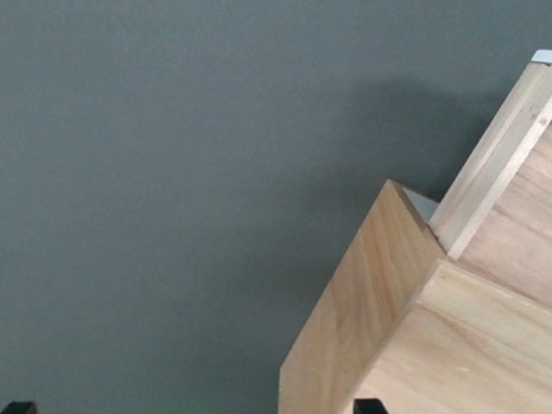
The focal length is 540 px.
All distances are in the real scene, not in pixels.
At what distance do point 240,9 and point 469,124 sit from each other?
244mm

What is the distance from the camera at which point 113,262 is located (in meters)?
0.600

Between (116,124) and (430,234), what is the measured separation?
1.070ft

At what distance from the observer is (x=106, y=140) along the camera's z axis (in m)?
0.553

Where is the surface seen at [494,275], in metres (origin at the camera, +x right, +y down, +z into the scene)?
(0.175, 0.055, 0.446)

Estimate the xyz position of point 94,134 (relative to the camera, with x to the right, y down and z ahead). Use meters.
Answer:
(-0.189, -0.075, 0.551)

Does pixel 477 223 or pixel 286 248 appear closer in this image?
pixel 477 223

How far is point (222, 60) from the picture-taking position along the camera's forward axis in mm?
524

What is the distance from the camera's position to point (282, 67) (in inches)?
20.66

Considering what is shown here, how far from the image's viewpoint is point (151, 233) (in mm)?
586

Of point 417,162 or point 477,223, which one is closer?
point 477,223

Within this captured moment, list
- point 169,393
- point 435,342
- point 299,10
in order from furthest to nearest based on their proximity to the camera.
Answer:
point 169,393, point 299,10, point 435,342

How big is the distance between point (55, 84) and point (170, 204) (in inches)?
6.65

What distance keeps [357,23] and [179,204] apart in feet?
0.825

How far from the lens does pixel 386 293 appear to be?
16.56 inches

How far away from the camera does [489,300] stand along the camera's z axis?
1.188 ft

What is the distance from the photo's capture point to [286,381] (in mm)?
589

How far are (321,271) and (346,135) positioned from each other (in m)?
0.150

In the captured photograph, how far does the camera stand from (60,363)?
649 millimetres

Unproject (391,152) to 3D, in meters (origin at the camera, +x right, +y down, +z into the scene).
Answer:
(0.113, -0.053, 0.549)

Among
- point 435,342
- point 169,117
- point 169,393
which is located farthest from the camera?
point 169,393

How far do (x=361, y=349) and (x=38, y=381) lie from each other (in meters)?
0.458

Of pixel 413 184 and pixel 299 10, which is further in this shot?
pixel 413 184
